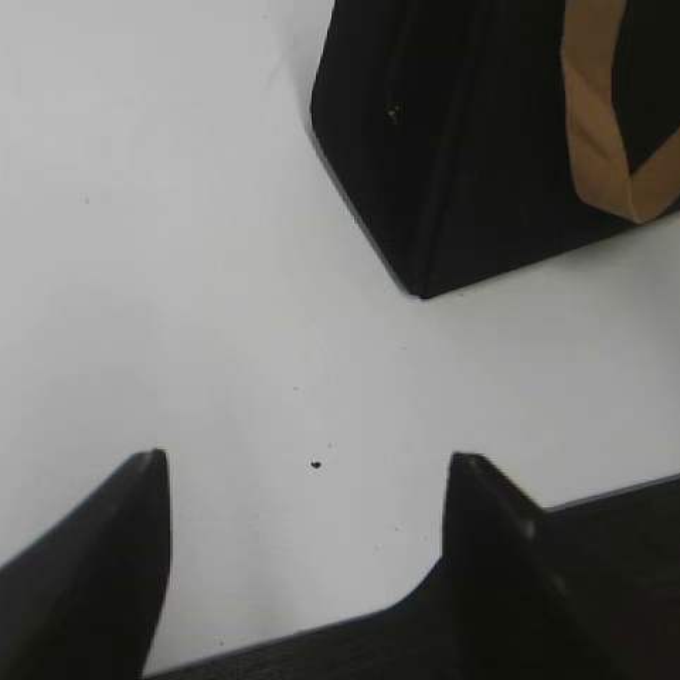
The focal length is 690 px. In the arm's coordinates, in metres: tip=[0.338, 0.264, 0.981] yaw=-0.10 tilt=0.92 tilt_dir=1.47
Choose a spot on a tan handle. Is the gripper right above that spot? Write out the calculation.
Tan handle: pixel (638, 197)
Spot straight below the gripper: (303, 659)
Gap right in the picture ≈ 0.176 m
Gap up in the picture ≈ 0.216 m
Picture right, in the arm's axes = (cos(yaw), sin(yaw)) = (cos(-0.10), sin(-0.10)) = (0.995, -0.100)
Picture up, in the arm's axes = (-sin(yaw), cos(yaw)) = (0.100, 0.995)
Move = gap right × picture right + gap up × picture up = 0.176 × (0.995, -0.100) + 0.216 × (0.100, 0.995) = (0.197, 0.197) m
Target = tip + move = (0.338, 0.264) + (0.197, 0.197) = (0.535, 0.461) m
Length of the move = √(0.197² + 0.197²) = 0.279 m
Lined up (within 0.02 m)? 0.279 ≥ 0.02, so no
